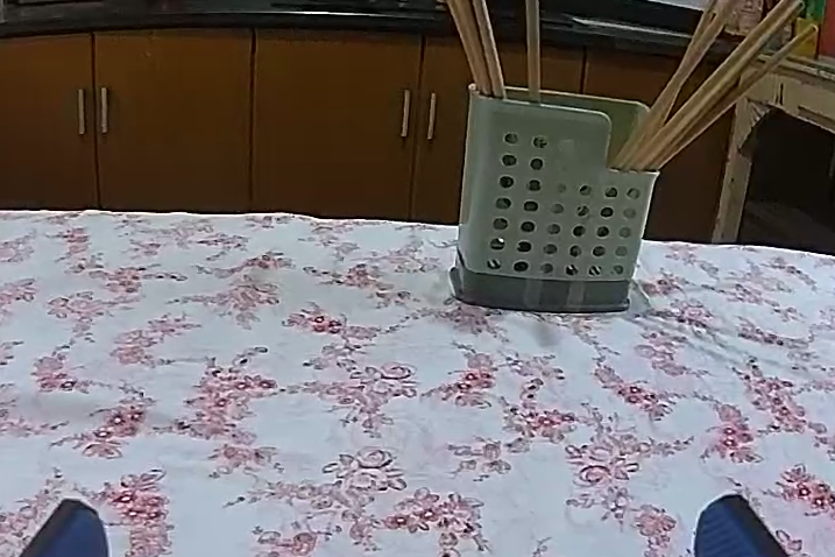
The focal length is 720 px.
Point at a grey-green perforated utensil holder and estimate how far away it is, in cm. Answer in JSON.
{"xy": [552, 225], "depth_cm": 46.4}
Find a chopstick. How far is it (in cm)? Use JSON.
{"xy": [727, 77], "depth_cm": 39.8}
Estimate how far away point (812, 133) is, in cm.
159.7
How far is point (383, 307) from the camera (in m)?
0.474
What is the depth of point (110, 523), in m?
0.269
